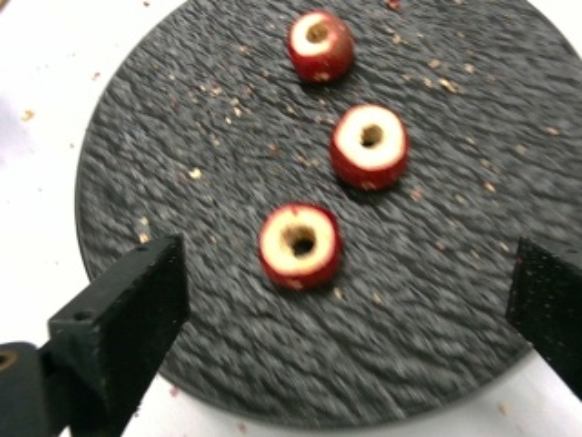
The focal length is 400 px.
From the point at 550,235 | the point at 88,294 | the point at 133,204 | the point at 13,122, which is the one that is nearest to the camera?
the point at 88,294

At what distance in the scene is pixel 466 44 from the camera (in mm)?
167

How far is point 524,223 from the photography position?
13.7 centimetres

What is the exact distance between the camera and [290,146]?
174 millimetres

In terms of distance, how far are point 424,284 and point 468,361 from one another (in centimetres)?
2.9

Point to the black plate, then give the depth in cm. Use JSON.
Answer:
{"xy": [490, 182], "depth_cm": 14.8}

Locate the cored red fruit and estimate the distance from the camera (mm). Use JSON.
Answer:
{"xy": [301, 244], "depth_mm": 143}

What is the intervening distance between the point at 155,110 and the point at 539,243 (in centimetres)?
16.4

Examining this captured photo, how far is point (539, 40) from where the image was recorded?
0.155 metres

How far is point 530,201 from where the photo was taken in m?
0.139

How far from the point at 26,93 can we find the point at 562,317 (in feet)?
0.886

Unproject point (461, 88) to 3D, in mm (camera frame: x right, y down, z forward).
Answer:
(72, -55, 164)

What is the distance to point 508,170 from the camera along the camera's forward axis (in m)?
0.147

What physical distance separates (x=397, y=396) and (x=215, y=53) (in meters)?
0.168

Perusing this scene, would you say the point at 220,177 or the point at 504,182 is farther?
the point at 220,177

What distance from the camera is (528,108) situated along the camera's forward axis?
0.150 m

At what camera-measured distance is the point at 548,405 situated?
0.131m

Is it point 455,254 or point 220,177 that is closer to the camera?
point 455,254

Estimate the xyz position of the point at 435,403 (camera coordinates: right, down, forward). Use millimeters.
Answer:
(44, 56, 117)
